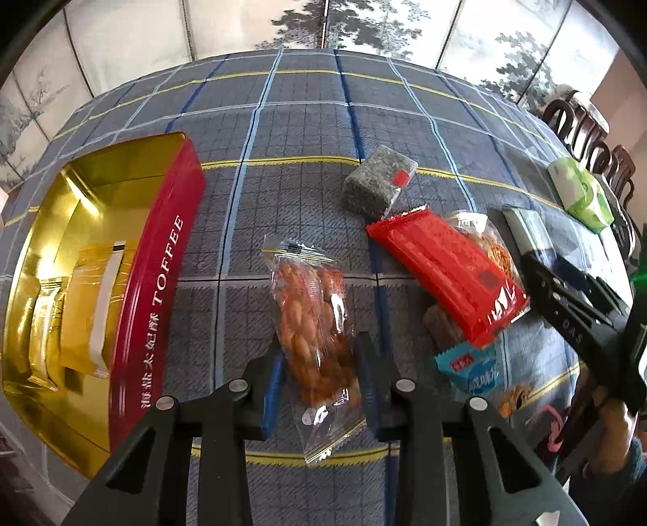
Question: Let me check the distance from the small light-blue packet at (470, 368) to the open red toffee tin at (154, 284). Reply in plain English.
Answer: Straight-line distance, the small light-blue packet at (470, 368) to the open red toffee tin at (154, 284): 18.6 cm.

Question: How far off is the spot at (338, 238) from the grey block snack at (378, 183)? Use a full sentence.
Answer: The real-world distance between the grey block snack at (378, 183) and the spot at (338, 238) is approximately 4.7 cm.

Question: Would you say the small light-blue packet at (470, 368) or the spot at (420, 257) is farther from the camera? Use a full sentence.
Answer: From the camera's viewpoint, the farther of the small light-blue packet at (470, 368) and the spot at (420, 257) is the spot at (420, 257).

Question: What's the range from the camera to the open red toffee tin at (154, 284)? Use a full sentence.
Answer: The range from the camera to the open red toffee tin at (154, 284) is 11.8 cm.

Question: Report the depth value at the red packet at (445, 267). Use a full sentence.
Answer: Relative to the camera, the red packet at (445, 267) sits at a depth of 13.6 cm.

Question: What's the range from the camera to the grey block snack at (378, 183)? Use a full sentence.
Answer: Seen from the camera, the grey block snack at (378, 183) lies at a depth of 15.9 cm.

Question: Which is the far one, the spot at (120, 215) or the spot at (499, 204)? Use a full sentence.
Answer: From the camera's viewpoint, the farther of the spot at (120, 215) and the spot at (499, 204) is the spot at (499, 204).

Question: Which is farther away in this picture, the spot at (390, 468) or the spot at (461, 165)? Use a full sentence.
Answer: Of the two, the spot at (390, 468) and the spot at (461, 165), the farther is the spot at (461, 165).

